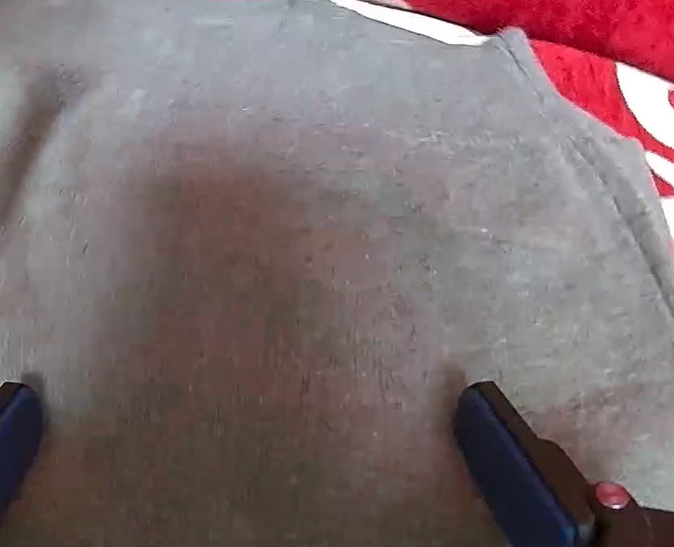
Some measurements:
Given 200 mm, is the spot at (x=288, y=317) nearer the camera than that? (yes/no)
Yes.
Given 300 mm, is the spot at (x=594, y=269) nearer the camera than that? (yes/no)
Yes.
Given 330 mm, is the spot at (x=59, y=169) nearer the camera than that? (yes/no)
Yes.
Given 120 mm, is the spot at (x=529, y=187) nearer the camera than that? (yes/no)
No.
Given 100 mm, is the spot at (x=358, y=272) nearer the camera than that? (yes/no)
No.
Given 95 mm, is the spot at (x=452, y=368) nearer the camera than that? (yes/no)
No.
